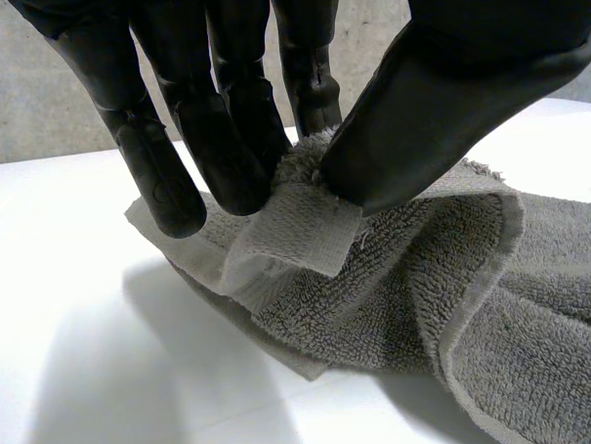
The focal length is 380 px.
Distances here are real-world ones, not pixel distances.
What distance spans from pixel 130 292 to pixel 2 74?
1.440 ft

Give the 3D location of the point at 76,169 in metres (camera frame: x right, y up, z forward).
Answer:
(-0.306, 0.073, 0.533)

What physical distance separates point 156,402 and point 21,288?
0.593 feet

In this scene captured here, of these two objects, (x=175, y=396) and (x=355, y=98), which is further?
(x=355, y=98)

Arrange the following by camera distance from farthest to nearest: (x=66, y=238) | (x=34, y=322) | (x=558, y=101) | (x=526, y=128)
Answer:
(x=558, y=101) → (x=526, y=128) → (x=66, y=238) → (x=34, y=322)

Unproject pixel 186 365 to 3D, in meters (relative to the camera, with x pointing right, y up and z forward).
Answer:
(-0.066, -0.087, 0.229)

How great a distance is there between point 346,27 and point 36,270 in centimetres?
60.4

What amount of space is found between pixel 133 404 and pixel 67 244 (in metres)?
0.211

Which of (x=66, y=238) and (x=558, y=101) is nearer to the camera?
(x=66, y=238)

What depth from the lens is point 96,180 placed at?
19.48 inches

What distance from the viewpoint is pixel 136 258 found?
333 mm

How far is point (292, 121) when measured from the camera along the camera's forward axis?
708 mm

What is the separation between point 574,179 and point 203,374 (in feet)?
1.543

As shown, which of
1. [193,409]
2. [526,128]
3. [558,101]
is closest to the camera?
[193,409]

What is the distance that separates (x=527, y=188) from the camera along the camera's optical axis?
0.435m

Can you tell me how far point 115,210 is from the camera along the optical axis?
41.6cm

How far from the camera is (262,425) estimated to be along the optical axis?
192 mm

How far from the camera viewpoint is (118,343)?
0.806 feet

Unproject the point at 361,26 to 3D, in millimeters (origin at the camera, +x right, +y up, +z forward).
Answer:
(118, 346, 684)

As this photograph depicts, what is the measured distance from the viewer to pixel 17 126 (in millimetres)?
550

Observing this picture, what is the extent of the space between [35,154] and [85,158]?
7.7cm

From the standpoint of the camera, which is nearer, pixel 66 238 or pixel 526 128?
pixel 66 238

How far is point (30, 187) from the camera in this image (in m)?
0.479
